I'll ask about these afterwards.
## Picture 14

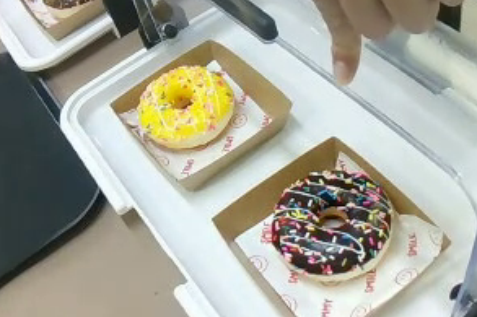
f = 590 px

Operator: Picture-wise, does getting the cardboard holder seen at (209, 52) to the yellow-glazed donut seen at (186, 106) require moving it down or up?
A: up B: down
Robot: B
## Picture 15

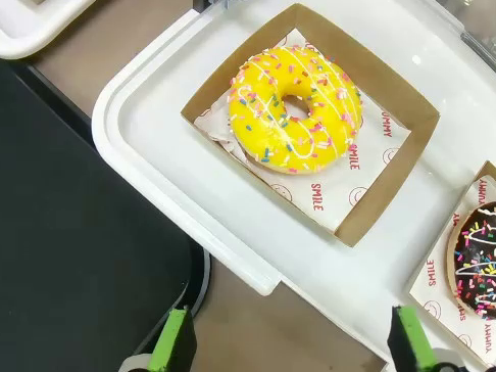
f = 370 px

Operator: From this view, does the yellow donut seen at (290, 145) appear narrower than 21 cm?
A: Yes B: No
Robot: A
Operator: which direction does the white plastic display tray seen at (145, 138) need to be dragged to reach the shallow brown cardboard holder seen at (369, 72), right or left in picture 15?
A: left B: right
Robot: B
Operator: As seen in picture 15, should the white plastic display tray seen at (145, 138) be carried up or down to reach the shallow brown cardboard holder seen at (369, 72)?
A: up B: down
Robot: A
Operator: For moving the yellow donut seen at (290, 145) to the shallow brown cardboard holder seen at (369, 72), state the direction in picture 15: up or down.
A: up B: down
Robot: A
